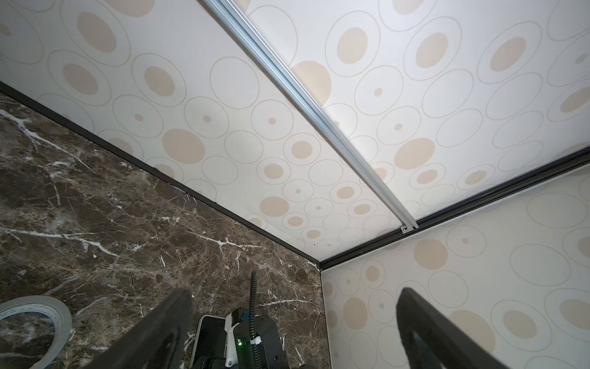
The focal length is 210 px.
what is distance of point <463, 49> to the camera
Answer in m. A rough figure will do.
0.41
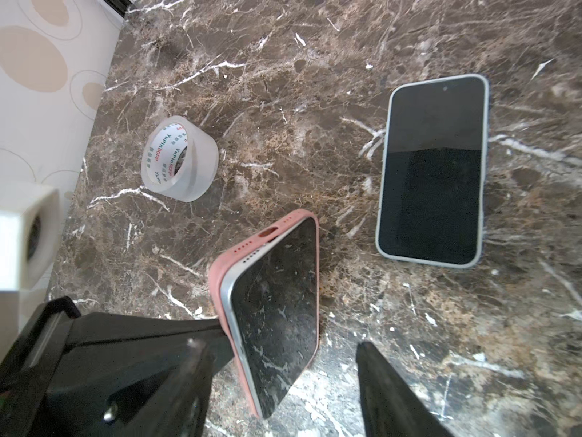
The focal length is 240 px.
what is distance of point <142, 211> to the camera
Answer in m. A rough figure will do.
0.38
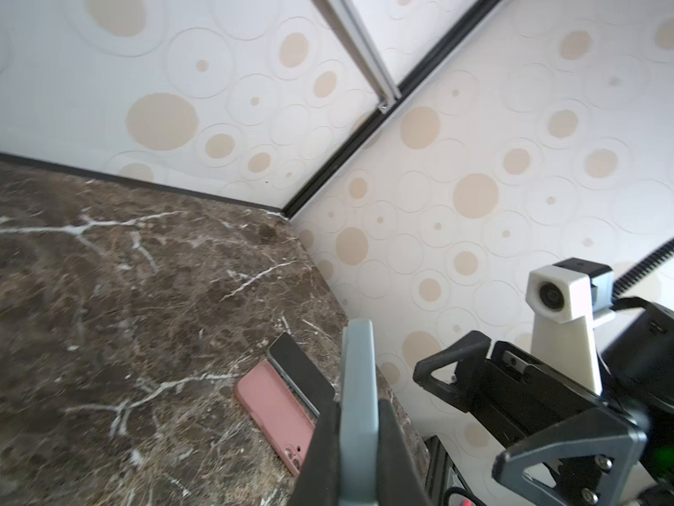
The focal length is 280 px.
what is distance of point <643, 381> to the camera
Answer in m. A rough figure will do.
0.20
